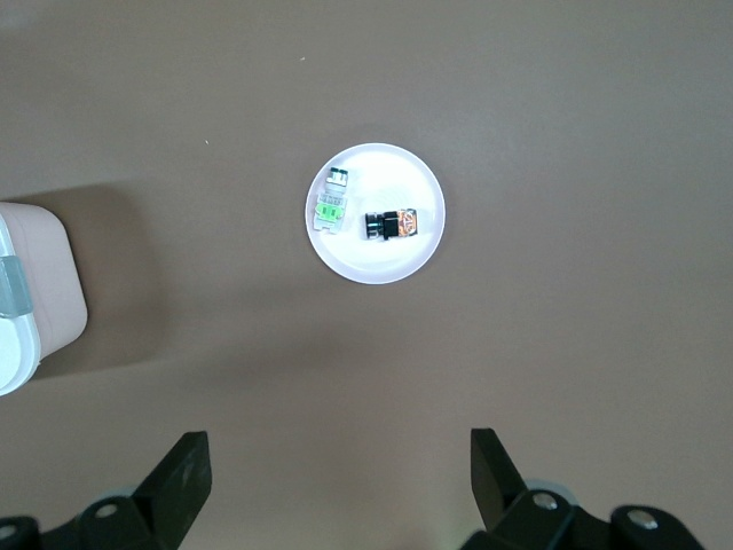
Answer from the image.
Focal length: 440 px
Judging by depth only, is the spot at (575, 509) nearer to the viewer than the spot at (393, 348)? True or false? true
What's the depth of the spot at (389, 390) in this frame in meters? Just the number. 0.639
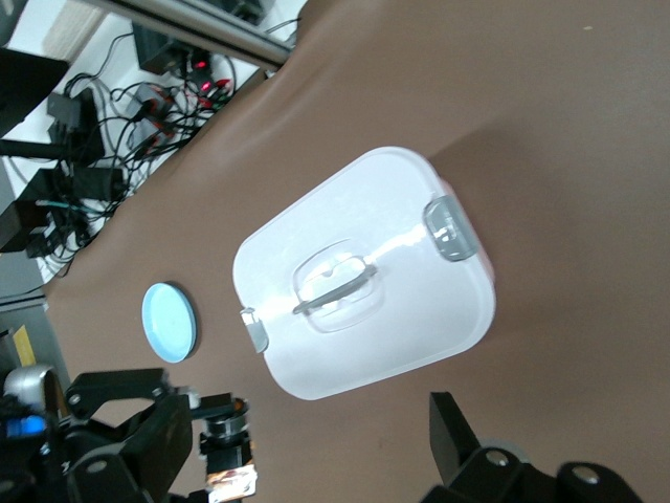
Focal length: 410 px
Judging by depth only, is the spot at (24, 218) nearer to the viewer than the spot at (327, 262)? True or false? false
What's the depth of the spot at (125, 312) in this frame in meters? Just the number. 1.032
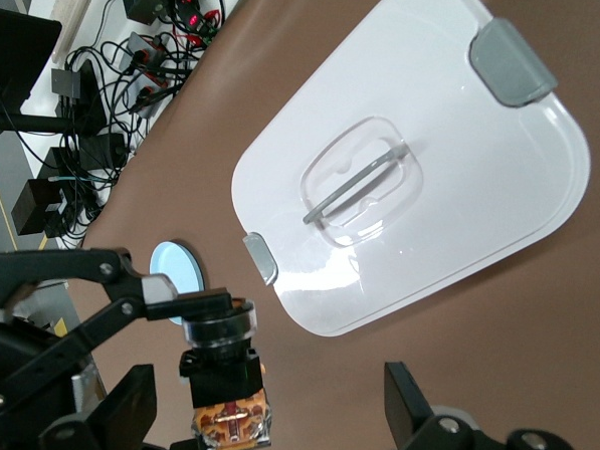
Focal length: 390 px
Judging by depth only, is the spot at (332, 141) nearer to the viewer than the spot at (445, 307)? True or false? true
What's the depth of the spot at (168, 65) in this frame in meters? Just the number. 0.782
